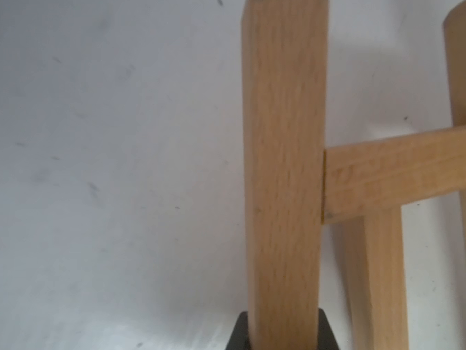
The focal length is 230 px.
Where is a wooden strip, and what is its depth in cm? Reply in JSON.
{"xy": [390, 172], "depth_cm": 7.3}
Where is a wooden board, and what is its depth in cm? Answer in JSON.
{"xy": [372, 233], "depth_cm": 9.4}
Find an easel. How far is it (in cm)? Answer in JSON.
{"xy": [310, 185], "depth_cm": 6.4}
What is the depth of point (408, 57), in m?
0.12
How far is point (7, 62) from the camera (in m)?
0.09
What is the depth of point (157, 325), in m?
0.10
